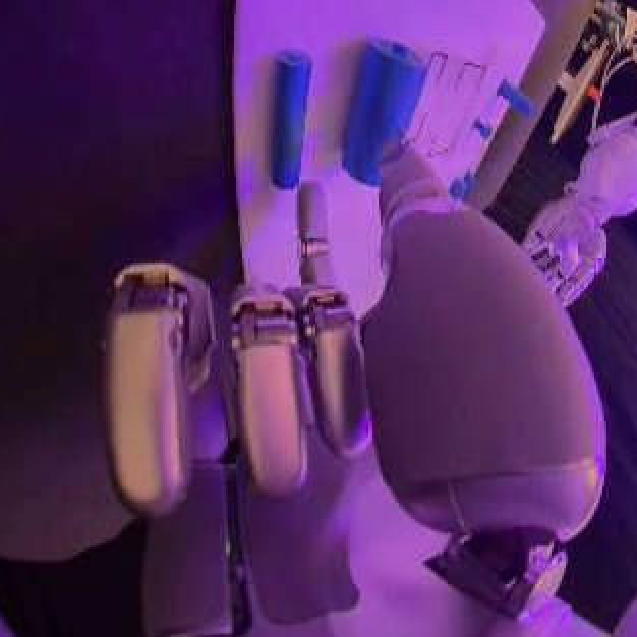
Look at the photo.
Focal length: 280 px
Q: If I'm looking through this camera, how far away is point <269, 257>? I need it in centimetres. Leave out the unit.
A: 17.7
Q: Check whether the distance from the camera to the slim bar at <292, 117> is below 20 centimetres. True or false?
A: True.
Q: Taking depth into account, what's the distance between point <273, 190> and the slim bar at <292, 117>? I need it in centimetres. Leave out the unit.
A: 4.1
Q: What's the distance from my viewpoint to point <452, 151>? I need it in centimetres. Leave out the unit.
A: 23.6
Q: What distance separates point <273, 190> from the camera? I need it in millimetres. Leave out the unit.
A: 140
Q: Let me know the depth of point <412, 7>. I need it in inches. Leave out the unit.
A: 3.9
